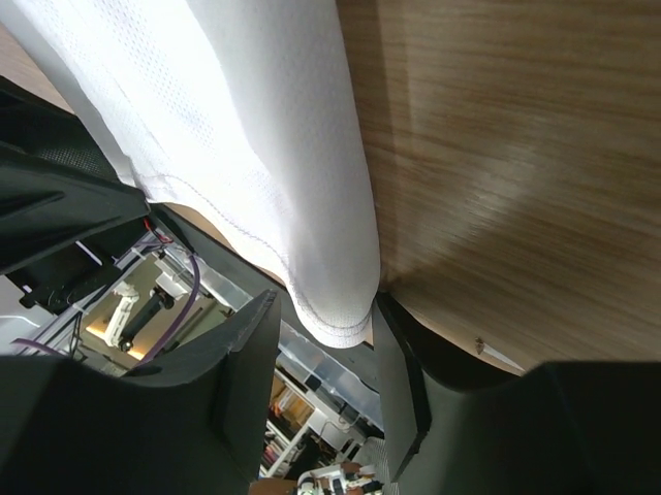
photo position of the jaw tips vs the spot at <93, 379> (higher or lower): higher
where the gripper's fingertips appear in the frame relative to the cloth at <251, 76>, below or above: below
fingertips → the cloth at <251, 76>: 88 mm
